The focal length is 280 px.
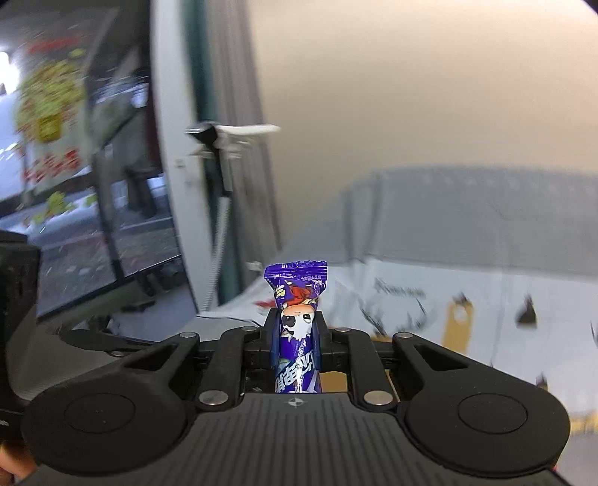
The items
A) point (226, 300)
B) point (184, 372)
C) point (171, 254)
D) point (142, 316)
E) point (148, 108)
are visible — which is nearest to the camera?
point (184, 372)

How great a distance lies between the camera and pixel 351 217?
781 millimetres

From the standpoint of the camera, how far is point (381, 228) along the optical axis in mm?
708

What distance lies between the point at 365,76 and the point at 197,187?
0.806 m

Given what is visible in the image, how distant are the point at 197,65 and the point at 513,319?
1302mm

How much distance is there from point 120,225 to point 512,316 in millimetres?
2388

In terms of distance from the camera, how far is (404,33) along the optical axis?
65.5 centimetres

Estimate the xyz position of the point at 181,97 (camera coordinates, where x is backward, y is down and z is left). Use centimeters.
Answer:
(-101.6, -66.8, 50.2)

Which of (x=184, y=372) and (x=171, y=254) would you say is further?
(x=171, y=254)

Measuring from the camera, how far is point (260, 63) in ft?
3.391

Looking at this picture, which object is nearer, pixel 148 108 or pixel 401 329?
pixel 401 329

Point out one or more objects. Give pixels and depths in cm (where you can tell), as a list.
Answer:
- purple snack bar wrapper (297,295): 14.1 cm
- window (74,168)

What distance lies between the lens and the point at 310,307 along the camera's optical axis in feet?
0.439

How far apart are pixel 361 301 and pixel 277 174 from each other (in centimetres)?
73.2

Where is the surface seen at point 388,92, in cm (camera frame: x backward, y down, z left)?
(-76.8, -51.2, -29.7)

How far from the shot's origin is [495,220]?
1.775ft

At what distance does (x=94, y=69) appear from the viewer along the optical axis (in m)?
1.249

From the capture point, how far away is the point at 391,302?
63.3 centimetres
